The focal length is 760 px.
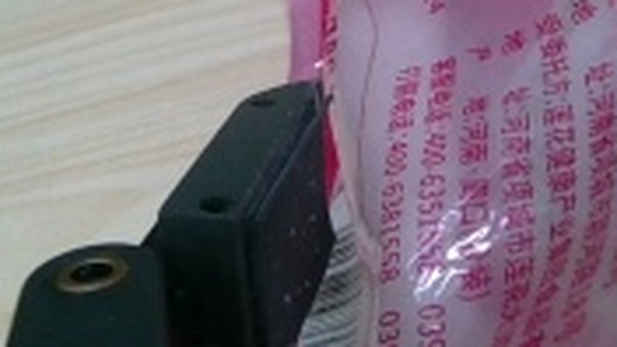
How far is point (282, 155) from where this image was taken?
0.086m

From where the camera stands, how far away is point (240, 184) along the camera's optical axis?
3.16 inches

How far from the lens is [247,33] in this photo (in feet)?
0.677

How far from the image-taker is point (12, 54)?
224mm

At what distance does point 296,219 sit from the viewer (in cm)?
8.6

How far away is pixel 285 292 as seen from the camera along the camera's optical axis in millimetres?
83

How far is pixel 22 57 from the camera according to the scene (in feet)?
0.731

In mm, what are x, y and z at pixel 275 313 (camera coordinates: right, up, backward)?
(-3, -14, -80)

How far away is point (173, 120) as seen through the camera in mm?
197

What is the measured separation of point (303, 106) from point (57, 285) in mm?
35

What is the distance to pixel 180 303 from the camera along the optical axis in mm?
79

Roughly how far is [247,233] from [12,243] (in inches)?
5.12

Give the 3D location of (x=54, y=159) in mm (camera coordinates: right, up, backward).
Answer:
(-60, 4, -200)

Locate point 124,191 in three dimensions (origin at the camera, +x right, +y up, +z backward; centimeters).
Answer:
(-4.2, -0.4, -19.0)
